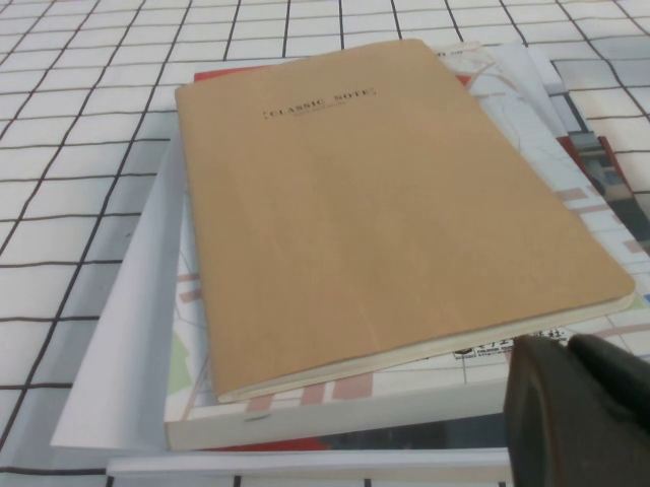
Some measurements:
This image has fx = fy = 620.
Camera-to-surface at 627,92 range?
Around 42.8 cm
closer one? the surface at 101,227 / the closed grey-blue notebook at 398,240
Not in the image
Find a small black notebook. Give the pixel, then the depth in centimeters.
Can't see any small black notebook
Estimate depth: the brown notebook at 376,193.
Around 28.7 cm
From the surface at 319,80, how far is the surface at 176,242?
Around 13.9 cm
